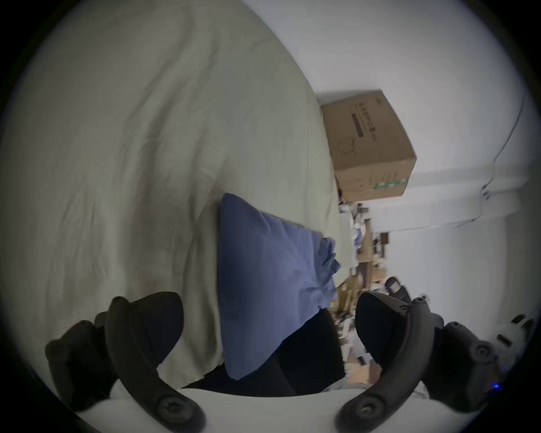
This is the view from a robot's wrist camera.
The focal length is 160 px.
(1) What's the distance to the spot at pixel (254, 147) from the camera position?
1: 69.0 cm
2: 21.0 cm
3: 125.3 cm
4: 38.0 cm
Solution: 2: 21.0 cm
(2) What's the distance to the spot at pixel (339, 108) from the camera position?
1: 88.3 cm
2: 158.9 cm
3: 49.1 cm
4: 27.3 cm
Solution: 1: 88.3 cm
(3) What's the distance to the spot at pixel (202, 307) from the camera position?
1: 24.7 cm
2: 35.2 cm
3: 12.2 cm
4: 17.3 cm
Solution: 3: 12.2 cm
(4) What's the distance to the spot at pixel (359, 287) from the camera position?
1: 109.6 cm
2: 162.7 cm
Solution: 2: 162.7 cm
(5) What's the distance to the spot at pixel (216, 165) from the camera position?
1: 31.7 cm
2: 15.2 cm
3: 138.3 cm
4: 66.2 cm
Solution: 2: 15.2 cm
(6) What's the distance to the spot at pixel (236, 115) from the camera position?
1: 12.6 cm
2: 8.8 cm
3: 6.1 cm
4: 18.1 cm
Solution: 4: 18.1 cm
